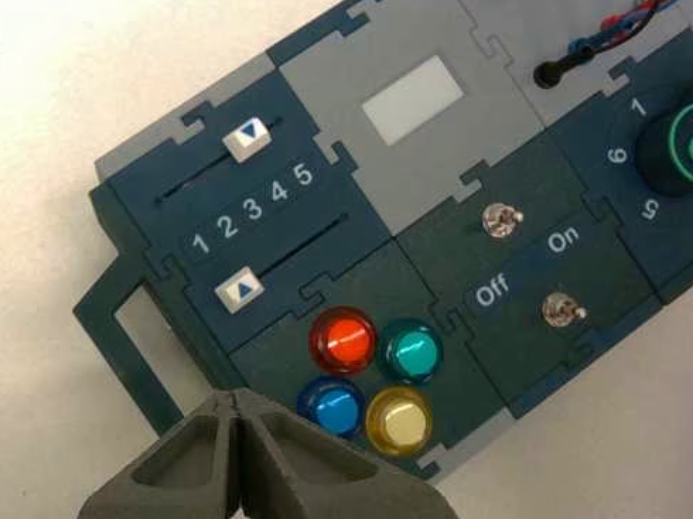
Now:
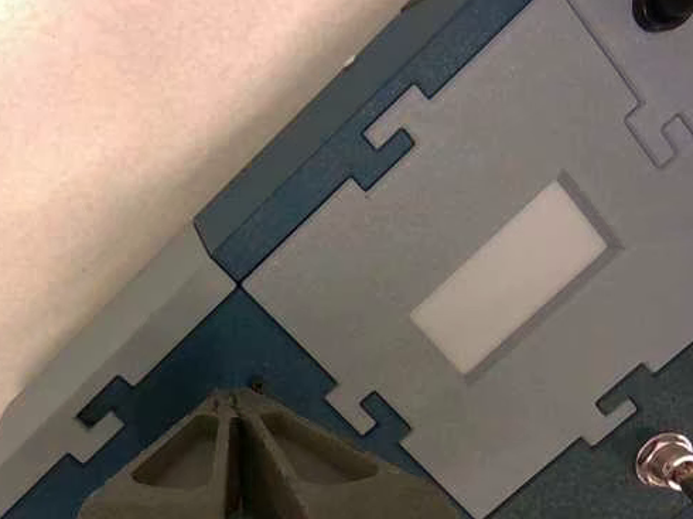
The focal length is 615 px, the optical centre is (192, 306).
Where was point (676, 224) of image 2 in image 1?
[497, 88]
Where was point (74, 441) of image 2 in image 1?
[176, 131]
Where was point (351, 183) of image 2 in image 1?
[337, 31]
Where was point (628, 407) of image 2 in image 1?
[477, 184]
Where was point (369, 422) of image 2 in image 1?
[336, 158]
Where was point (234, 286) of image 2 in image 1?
[274, 67]
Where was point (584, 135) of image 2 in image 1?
[450, 34]
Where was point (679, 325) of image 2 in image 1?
[502, 143]
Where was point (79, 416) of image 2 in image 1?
[182, 118]
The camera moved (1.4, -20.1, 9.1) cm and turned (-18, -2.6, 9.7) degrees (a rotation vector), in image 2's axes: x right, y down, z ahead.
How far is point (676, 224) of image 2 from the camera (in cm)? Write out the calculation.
Same point in image 1: (497, 88)
Lens distortion: too large to triangulate
Depth by eye: about 15.4 cm
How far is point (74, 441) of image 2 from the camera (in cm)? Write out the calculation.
Same point in image 1: (176, 131)
Lens distortion: small
Corrected for the turn = (176, 131) rotated by (18, 2.6, -9.7) degrees = (152, -102)
Disparity in y = -102 - 441 = -543 px
Pixels from centre = -102 - 306 = -408 px
Depth = (focal length * move down - pixels from centre * move ahead) / disparity = (615 * (-20.1) - (-408) * 9.1) / (-543) = (-12361.5 - (-3712.8)) / (-543) = -8648.7 / (-543) = 15.9 cm
